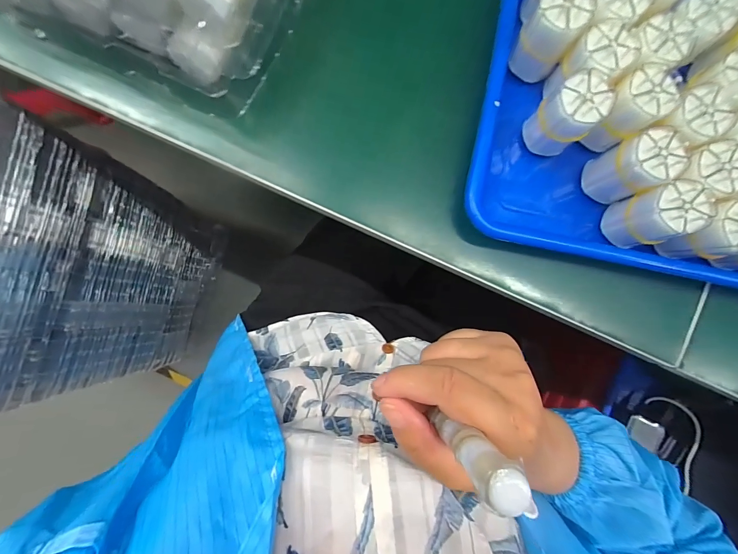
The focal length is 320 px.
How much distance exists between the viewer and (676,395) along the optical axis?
1.690 ft

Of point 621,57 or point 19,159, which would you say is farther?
point 19,159

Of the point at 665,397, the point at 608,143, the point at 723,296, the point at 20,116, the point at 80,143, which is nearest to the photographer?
the point at 608,143

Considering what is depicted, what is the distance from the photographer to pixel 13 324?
0.43 metres

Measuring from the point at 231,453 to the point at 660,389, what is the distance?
686mm

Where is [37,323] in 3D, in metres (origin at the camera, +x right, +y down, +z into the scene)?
(-0.481, 0.068, 0.462)

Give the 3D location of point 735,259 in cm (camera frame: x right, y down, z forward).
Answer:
(27.9, -1.3, 24.2)

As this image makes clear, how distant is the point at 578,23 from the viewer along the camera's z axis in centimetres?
22.5

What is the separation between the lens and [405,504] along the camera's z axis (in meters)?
0.18

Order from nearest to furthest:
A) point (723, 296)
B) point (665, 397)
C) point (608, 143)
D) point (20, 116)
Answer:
point (608, 143) → point (723, 296) → point (20, 116) → point (665, 397)

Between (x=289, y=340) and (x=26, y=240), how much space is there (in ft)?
1.28

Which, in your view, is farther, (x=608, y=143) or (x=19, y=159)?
(x=19, y=159)

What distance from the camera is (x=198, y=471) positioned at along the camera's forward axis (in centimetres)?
18.5

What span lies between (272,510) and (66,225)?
54.7cm

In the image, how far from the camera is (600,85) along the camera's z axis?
220 millimetres

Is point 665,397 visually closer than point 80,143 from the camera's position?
No

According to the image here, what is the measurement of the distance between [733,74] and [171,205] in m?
0.84

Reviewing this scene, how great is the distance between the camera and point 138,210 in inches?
24.05

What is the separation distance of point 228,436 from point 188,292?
30.57 inches

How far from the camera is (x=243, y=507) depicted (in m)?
0.17

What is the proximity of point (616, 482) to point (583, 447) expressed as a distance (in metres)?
0.03

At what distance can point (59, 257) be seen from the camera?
18.69 inches

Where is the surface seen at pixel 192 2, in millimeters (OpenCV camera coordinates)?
(-122, -190, 221)
